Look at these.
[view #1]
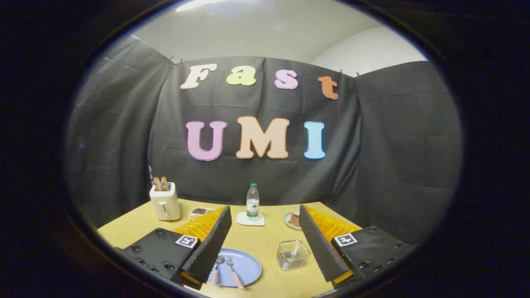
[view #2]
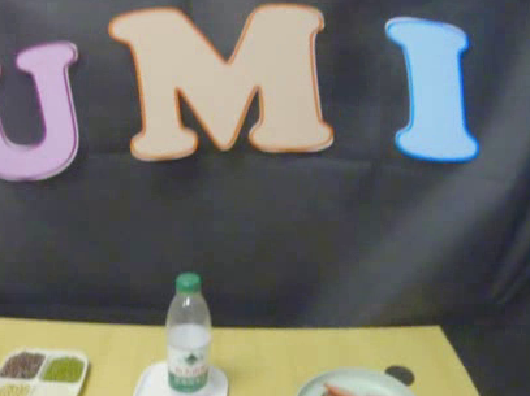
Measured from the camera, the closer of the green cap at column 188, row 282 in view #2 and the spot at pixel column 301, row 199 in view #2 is the green cap at column 188, row 282 in view #2.
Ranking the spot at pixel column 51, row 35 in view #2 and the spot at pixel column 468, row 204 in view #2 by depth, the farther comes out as the spot at pixel column 468, row 204 in view #2.
